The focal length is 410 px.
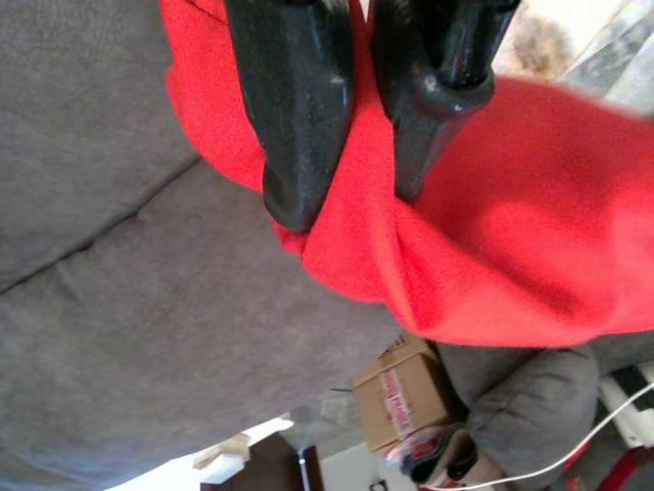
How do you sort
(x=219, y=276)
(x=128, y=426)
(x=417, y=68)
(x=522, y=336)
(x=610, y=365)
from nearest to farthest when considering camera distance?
1. (x=417, y=68)
2. (x=522, y=336)
3. (x=219, y=276)
4. (x=128, y=426)
5. (x=610, y=365)

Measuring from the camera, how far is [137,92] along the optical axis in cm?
31.8

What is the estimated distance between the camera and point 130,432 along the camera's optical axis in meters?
0.40

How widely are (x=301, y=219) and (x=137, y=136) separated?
31.5cm

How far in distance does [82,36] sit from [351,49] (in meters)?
0.32

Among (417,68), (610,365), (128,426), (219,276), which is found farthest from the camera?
(610,365)

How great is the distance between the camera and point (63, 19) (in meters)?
0.27

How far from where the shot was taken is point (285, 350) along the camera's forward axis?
1.191ft

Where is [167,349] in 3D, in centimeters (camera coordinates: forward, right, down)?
(35.4, -14.3, 9.3)

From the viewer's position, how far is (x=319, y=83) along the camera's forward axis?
5.3 cm

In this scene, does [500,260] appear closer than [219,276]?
Yes

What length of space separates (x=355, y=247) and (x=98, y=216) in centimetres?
37.4

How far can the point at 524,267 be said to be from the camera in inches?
3.64

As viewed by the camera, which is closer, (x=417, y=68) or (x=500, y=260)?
(x=417, y=68)

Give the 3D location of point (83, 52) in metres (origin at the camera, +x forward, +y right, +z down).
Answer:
(0.289, -0.178, -0.137)

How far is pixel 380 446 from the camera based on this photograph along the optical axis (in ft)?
3.39

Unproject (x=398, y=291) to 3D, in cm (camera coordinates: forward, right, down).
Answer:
(7.0, 1.2, 0.8)

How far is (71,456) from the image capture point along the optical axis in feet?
1.39

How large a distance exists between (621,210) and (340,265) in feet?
0.23

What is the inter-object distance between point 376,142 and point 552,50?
982mm

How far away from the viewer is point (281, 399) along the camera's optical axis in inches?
16.10

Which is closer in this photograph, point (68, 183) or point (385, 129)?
point (385, 129)

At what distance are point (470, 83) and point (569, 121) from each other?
7.9cm
